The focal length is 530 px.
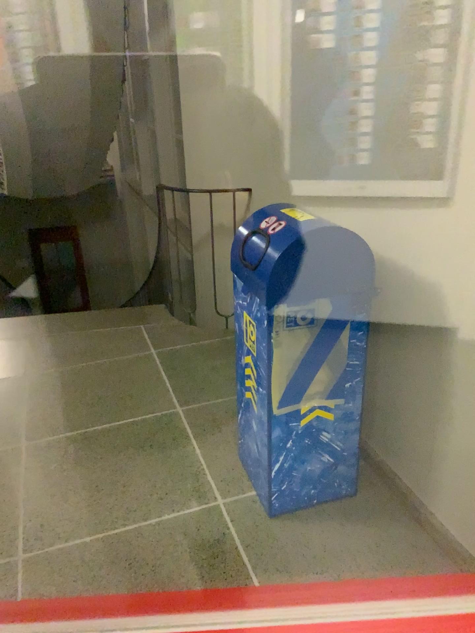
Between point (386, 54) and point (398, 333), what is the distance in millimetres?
948

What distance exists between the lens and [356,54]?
1879 millimetres

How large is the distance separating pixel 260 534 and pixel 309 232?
107 cm

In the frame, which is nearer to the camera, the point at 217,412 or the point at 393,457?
the point at 217,412

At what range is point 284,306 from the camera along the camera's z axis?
65.1 inches

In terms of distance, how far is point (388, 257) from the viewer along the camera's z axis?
1.90 meters

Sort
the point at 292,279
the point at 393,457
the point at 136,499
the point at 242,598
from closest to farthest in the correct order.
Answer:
the point at 242,598, the point at 292,279, the point at 136,499, the point at 393,457

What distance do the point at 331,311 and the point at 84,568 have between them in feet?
3.81

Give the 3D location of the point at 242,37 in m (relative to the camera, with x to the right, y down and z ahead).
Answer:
(0.03, -1.51, 2.92)

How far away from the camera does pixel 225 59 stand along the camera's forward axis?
3207 millimetres

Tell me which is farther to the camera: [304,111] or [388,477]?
[304,111]

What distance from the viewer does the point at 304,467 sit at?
6.26 ft

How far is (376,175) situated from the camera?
6.21 feet

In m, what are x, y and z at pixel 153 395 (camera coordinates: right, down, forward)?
(-0.15, 0.16, 0.97)

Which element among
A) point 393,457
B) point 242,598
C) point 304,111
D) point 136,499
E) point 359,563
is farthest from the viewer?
point 304,111

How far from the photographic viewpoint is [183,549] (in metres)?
1.75

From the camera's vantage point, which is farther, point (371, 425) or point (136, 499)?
point (371, 425)

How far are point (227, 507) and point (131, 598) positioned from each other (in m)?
1.44

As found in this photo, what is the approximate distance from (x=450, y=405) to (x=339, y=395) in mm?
362

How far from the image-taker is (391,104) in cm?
173

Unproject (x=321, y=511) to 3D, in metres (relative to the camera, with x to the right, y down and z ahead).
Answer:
(0.32, 0.76, 1.97)

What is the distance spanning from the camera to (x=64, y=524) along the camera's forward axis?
1896mm

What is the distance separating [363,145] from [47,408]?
1892mm
